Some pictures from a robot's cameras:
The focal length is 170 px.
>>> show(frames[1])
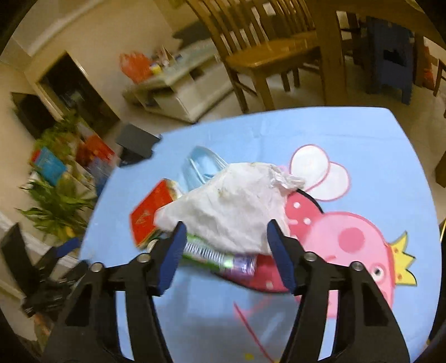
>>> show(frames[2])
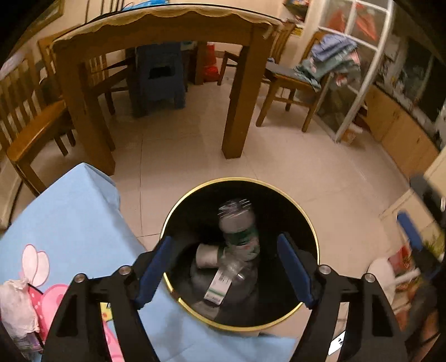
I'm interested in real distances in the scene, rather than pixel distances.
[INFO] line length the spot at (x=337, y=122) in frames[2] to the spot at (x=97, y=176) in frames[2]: 1779 mm
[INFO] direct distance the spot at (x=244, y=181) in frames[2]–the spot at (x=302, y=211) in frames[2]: 116 mm
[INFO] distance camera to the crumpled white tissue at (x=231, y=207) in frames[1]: 142 mm
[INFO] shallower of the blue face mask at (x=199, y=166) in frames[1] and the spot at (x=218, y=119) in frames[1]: the blue face mask at (x=199, y=166) in frames[1]
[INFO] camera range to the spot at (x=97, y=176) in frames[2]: 251 mm
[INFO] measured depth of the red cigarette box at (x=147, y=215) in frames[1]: 221 mm
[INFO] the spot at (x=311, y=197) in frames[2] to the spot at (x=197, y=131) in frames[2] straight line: 828 mm
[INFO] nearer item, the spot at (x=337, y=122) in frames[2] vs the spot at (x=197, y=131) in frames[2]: the spot at (x=197, y=131) in frames[2]
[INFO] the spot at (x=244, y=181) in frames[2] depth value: 300 mm
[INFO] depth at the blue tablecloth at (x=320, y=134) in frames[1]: 205 mm
